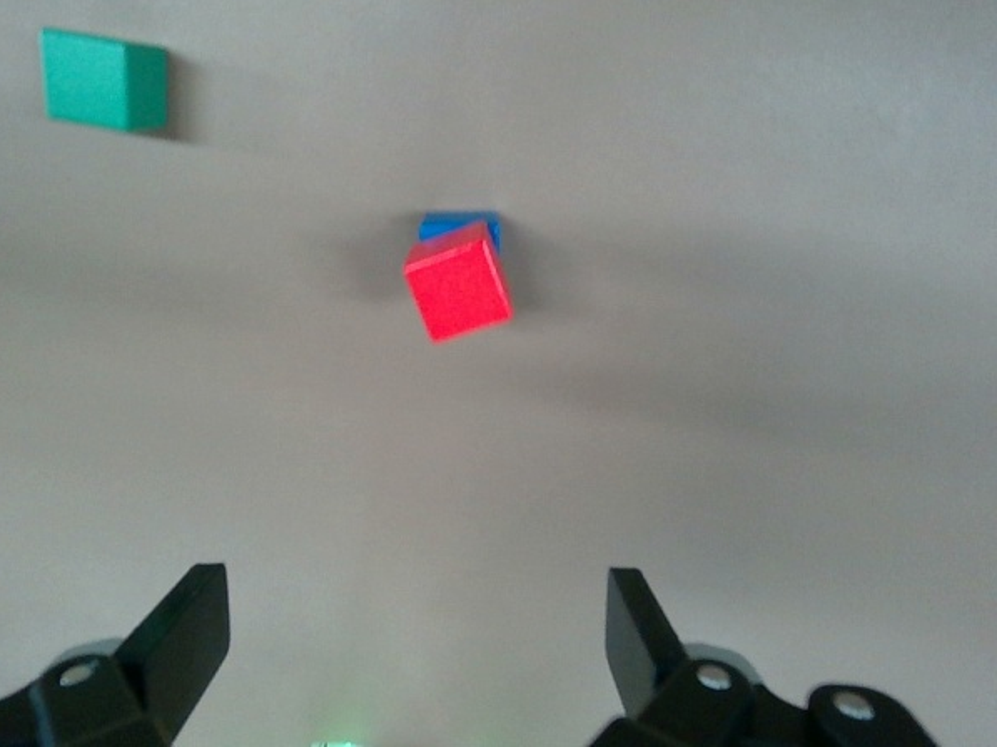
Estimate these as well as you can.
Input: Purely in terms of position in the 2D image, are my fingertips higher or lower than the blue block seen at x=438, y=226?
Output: lower
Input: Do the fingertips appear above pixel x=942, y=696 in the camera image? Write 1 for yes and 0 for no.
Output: 1
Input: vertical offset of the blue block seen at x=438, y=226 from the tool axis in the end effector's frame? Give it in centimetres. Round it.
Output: up: 11 cm
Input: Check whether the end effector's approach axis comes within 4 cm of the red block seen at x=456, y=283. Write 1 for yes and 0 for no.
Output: 0
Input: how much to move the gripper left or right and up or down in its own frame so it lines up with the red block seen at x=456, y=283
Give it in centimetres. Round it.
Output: right: 1 cm / up: 7 cm
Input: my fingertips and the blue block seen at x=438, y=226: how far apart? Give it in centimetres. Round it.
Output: roughly 28 cm
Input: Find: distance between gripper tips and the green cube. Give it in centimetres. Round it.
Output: roughly 35 cm
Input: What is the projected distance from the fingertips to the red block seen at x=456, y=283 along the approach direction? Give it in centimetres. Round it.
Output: roughly 21 cm
